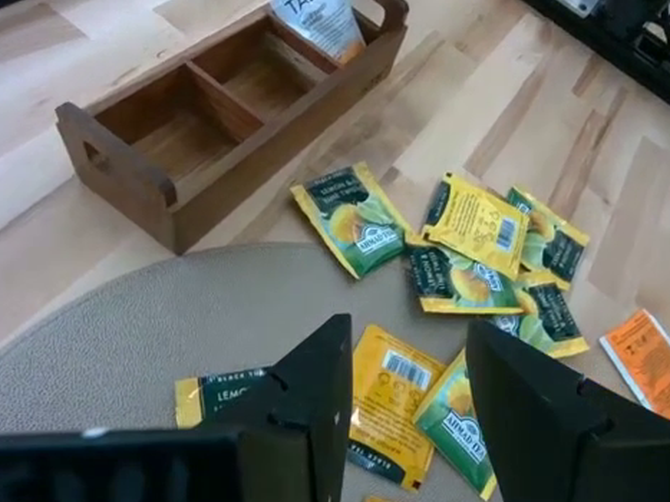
> the depth at the point at (584, 198)?
Close to 387 millimetres.
> The point at (382, 154) is how far from the camera?
I'd estimate 356 millimetres.
> From the point at (382, 154), how far is the point at (469, 277)?
About 117 millimetres.
> please estimate depth for the point at (487, 244)
About 327 millimetres from the camera.
